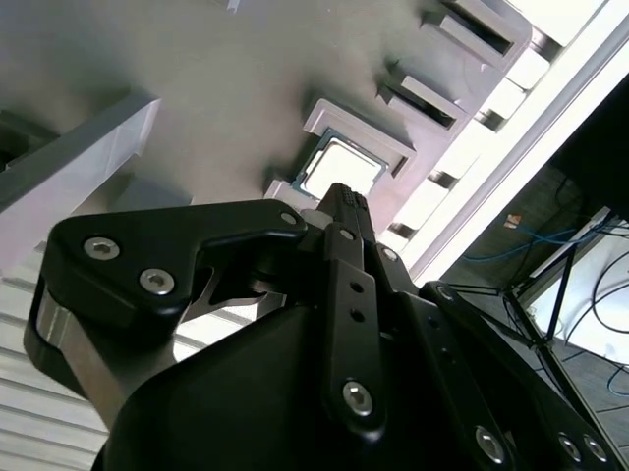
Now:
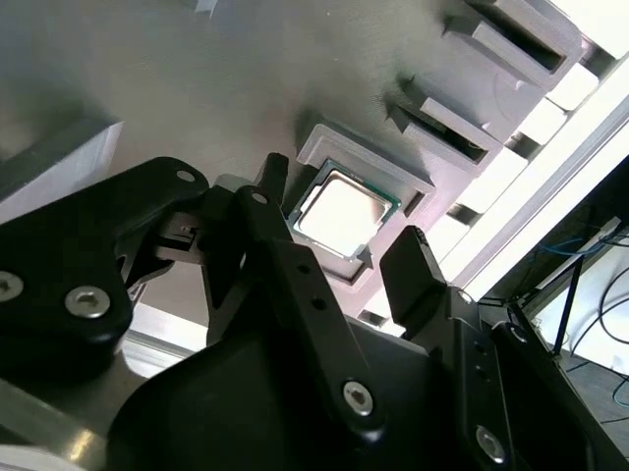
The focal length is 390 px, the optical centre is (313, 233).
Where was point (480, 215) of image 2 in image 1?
[457, 180]
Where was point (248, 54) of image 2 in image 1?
[264, 42]
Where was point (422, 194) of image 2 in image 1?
[406, 158]
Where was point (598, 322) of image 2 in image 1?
[591, 311]
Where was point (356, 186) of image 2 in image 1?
[351, 151]
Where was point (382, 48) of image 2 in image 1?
[372, 37]
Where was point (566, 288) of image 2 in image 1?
[559, 278]
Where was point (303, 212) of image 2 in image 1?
[308, 173]
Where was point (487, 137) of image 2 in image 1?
[458, 110]
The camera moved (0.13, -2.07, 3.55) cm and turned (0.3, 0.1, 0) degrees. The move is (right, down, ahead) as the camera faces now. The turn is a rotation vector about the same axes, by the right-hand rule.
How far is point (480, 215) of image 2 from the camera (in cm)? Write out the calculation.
In image 1: (457, 180)
Lens distortion: small
Without the rotation = (457, 180) rotated by (-0.3, -0.1, 0) degrees = (456, 182)
Parallax in y = 182 − 215 = -33 px
Pixels from centre = 182 − 233 = -51 px
Depth = (focal length × move down − pixels from centre × move ahead) ÷ parallax = (390 × (-2.07) − (-51) × 3.55) ÷ (-33) = (-807.3 − (-181.05)) ÷ (-33) = -626.25 ÷ (-33) = 19.0 cm
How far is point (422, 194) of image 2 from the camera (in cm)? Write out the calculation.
In image 1: (406, 158)
Lens distortion: small
Without the rotation = (406, 158) rotated by (-0.3, -0.1, 0) degrees = (405, 160)
Parallax in y = 160 − 194 = -34 px
Pixels from centre = 160 − 233 = -73 px
Depth = (focal length × move down − pixels from centre × move ahead) ÷ parallax = (390 × (-2.07) − (-73) × 3.55) ÷ (-34) = (-807.3 − (-259.15)) ÷ (-34) = -548.15 ÷ (-34) = 16.1 cm
